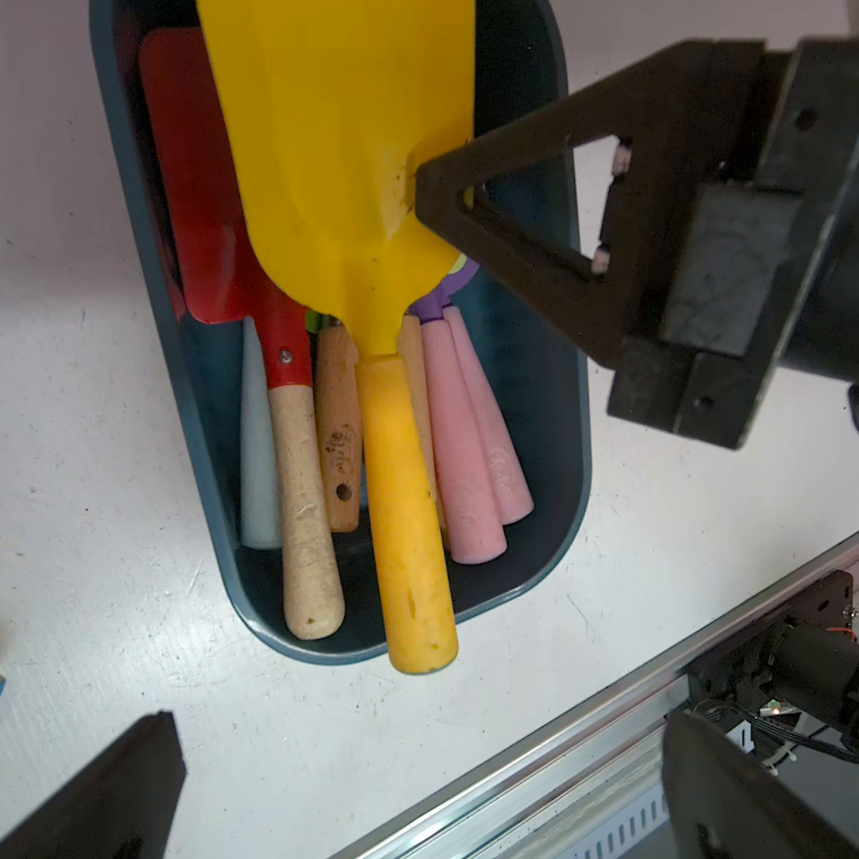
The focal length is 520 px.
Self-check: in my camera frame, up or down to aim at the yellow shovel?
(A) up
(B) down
A
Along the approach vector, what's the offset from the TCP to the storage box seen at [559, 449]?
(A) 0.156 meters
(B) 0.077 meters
A
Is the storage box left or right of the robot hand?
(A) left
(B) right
B
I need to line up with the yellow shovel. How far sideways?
0.005 meters to the left
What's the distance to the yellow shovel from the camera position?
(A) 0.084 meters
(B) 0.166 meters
B
